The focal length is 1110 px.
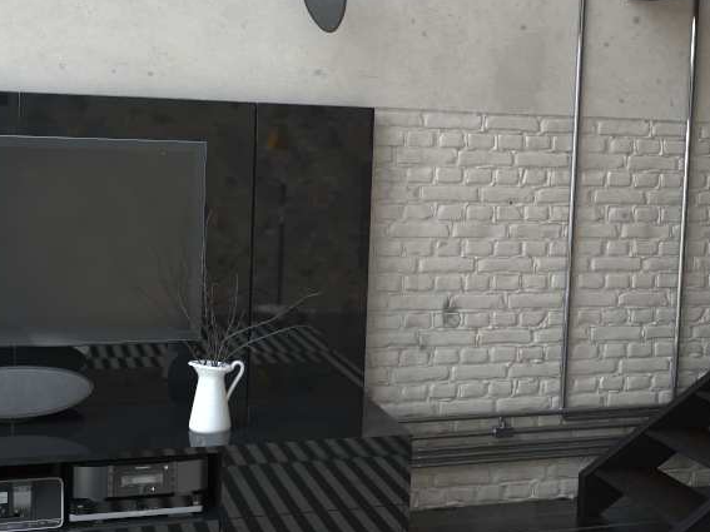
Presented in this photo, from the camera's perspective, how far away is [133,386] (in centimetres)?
433

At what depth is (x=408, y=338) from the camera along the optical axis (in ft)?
15.5

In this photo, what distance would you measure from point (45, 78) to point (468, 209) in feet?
5.90

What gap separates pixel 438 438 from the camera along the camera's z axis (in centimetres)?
480

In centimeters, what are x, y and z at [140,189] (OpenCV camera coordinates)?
(-80, -29, 416)

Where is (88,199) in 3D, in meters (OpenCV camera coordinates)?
(-0.98, -0.25, 4.12)

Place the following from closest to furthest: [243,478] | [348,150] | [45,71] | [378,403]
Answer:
[243,478] < [45,71] < [348,150] < [378,403]

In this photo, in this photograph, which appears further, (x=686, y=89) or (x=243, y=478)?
(x=686, y=89)

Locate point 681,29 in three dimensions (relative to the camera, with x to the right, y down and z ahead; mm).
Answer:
(1479, -1070, 4898)

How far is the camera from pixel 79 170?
4094 millimetres

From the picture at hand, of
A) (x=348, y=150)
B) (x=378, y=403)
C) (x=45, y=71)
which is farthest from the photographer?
(x=378, y=403)

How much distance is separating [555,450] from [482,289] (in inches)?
31.9

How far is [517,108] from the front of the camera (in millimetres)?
4724

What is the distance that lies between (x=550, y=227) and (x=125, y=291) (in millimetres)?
1853

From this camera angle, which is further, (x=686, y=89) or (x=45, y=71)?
(x=686, y=89)

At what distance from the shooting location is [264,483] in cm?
389

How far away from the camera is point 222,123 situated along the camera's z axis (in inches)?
169

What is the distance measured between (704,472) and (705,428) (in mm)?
441

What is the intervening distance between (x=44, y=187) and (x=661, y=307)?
277 centimetres

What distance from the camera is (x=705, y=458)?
4.46 meters

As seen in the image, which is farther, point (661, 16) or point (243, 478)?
point (661, 16)

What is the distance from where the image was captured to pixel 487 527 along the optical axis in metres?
4.67

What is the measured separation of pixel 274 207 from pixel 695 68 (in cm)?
204
